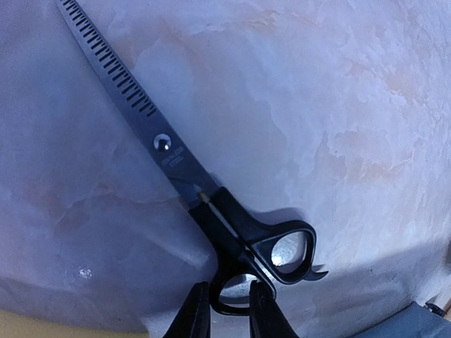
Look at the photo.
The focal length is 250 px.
What's the distance from my viewpoint to the black-handled silver thinning scissors @ x=240, y=253? Use a full sentence.
The black-handled silver thinning scissors @ x=240, y=253 appears at a camera distance of 0.093 metres.
Do the fingers need to come up or go down in the wrist cam's view to aim at the black-handled silver thinning scissors @ x=240, y=253? Use a full sentence.
In this camera frame, the fingers aim at the black-handled silver thinning scissors @ x=240, y=253 once they move up.
What's the left-right separation from the fingertips to the black-handled silver thinning scissors @ x=240, y=253? Use a full sentence.
Centering the tool tip on the black-handled silver thinning scissors @ x=240, y=253 calls for a sideways translation of 0.004 metres right.
